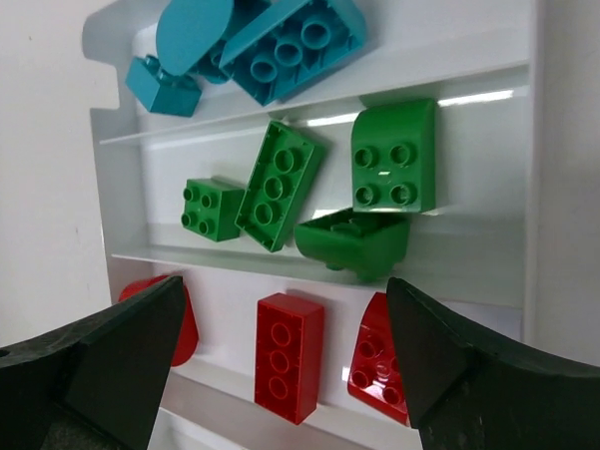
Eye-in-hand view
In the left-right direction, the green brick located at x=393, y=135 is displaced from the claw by 4 centimeters right.
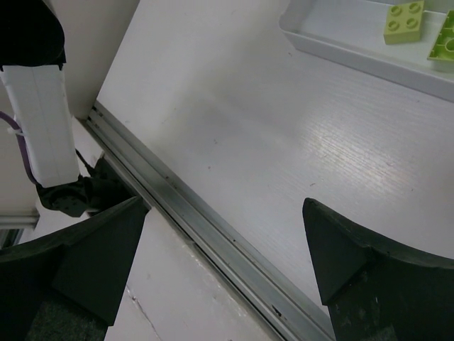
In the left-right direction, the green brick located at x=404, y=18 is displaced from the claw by 18 centimeters right.
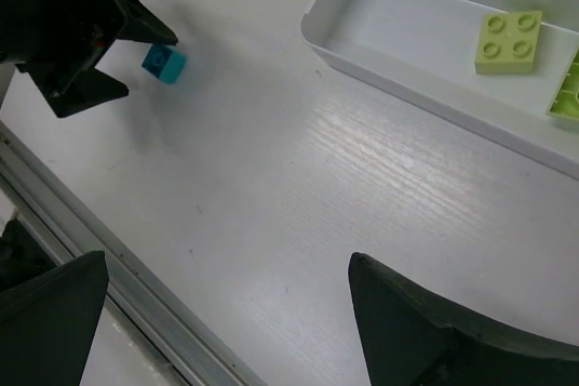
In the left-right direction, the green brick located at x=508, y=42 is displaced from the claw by 17 centimeters right.
